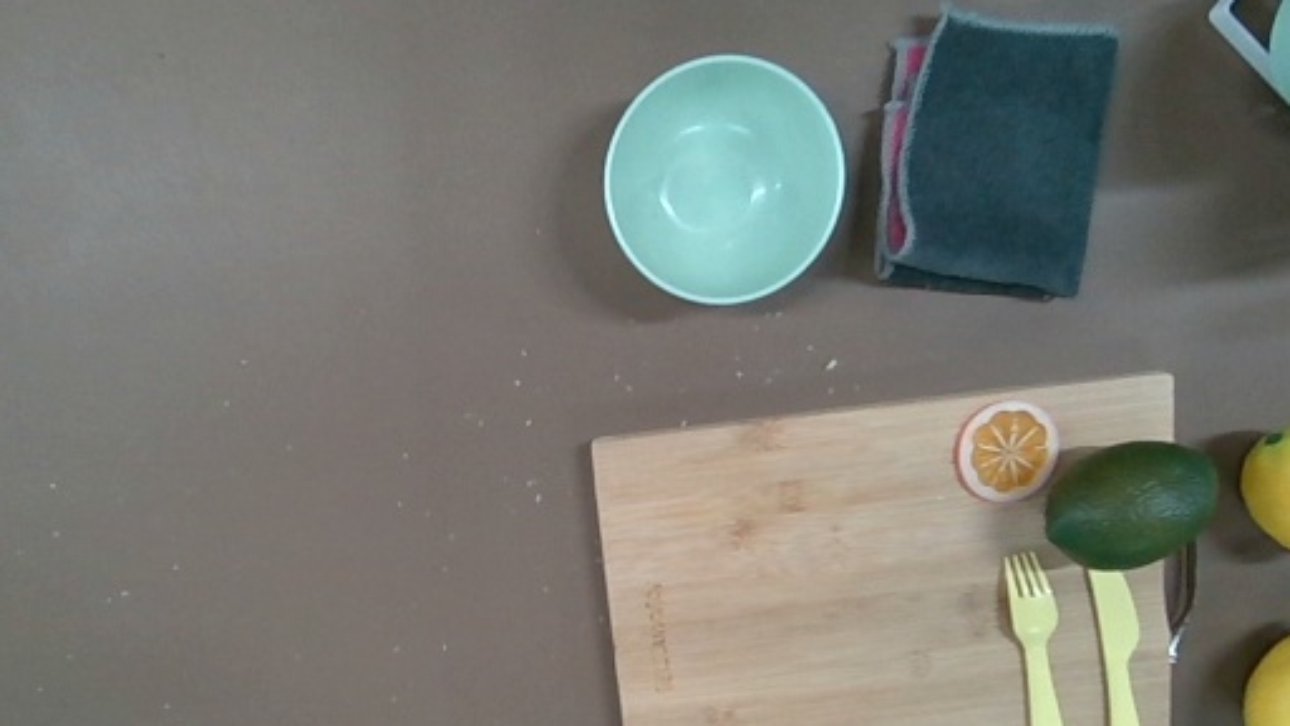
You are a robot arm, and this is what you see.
the orange slice near (1006, 449) camera range ... 54.4 cm
the orange slice near (1006, 449) aperture needed ... 5.7 cm
width across the mint green bowl near (726, 172) ... 11.8 cm
